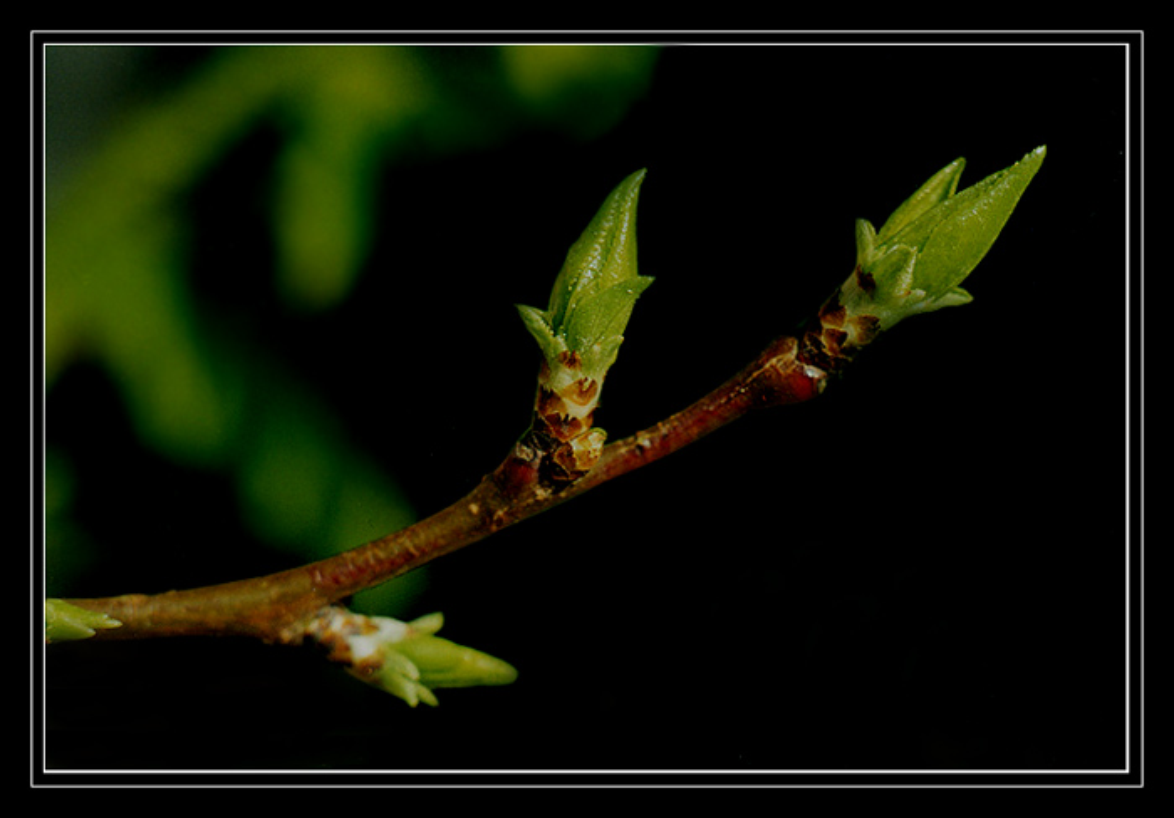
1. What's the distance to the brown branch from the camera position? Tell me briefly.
About 0.117 meters.
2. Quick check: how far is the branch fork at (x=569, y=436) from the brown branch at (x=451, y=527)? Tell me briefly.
Looks like 0.012 meters.
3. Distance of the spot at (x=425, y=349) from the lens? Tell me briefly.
I'd say 0.141 meters.
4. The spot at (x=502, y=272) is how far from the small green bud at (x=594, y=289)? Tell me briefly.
About 0.027 meters, straight-line.
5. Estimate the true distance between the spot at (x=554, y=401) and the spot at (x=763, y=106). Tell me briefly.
~0.040 meters
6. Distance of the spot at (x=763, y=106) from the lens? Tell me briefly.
The depth is 0.138 meters.
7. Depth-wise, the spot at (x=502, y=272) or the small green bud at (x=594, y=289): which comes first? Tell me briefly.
That's the small green bud at (x=594, y=289).
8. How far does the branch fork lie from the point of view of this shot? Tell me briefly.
Its depth is about 0.113 meters.
